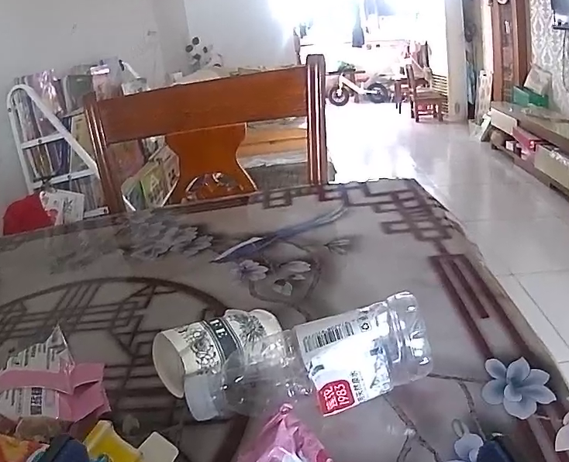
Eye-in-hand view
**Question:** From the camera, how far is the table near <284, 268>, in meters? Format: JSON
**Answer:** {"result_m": 0.513}

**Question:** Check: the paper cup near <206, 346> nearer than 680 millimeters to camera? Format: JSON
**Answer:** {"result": true}

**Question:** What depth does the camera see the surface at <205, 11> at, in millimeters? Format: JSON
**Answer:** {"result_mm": 3403}

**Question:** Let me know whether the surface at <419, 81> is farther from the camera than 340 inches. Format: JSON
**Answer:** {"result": false}

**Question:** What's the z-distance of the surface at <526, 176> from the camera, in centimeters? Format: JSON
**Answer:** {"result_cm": 300.5}

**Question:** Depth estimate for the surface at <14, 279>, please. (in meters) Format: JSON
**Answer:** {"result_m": 0.590}

